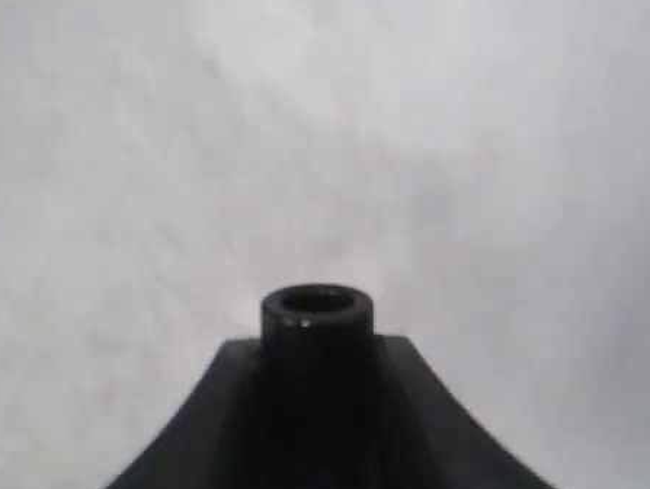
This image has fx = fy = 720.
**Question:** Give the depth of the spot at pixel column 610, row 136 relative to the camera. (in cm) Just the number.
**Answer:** 35.4

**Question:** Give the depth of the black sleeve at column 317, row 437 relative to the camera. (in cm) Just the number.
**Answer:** 10.8

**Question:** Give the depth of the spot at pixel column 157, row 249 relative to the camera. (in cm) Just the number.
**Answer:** 31.4

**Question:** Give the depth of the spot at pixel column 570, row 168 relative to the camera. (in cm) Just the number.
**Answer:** 34.8

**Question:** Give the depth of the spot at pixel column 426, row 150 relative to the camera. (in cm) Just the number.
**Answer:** 34.1

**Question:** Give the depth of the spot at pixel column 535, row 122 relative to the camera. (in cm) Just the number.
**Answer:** 35.1

